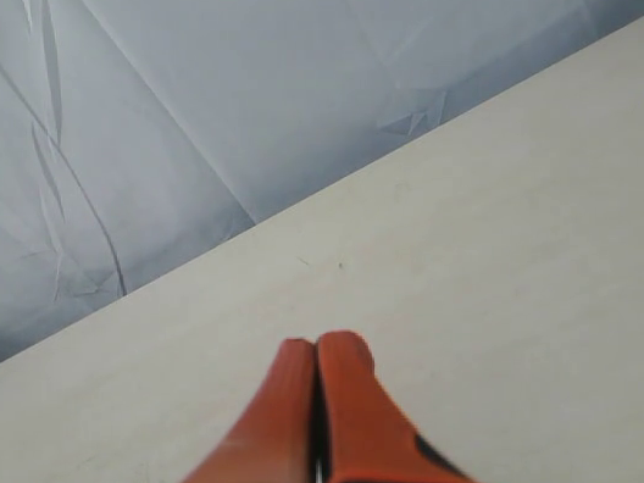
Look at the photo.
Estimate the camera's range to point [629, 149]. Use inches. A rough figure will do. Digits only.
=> 18
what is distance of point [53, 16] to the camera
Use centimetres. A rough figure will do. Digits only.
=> 61
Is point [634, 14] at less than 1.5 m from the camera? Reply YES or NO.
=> YES
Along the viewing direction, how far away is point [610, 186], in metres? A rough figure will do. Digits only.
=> 0.44
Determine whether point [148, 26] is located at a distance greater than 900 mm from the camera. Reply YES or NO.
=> NO
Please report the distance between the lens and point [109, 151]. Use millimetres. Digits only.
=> 691
